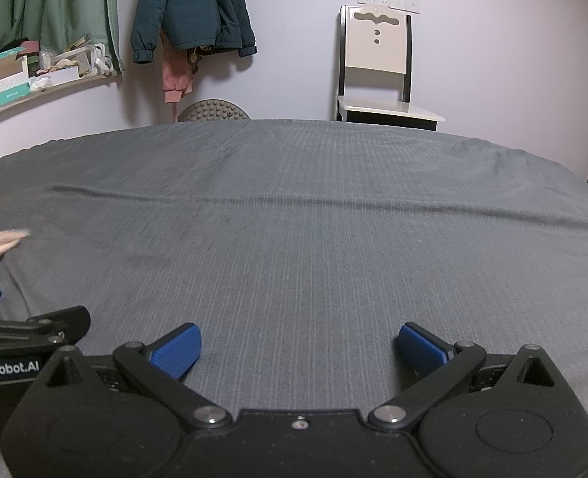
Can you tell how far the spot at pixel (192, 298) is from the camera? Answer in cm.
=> 16 cm.
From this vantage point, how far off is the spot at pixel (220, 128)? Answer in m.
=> 0.47 m.
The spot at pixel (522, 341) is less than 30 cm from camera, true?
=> Yes.
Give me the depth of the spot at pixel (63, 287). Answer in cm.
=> 16 cm.
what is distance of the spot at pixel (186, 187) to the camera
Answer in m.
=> 0.28 m.
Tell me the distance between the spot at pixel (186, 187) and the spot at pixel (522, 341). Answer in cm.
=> 30 cm.
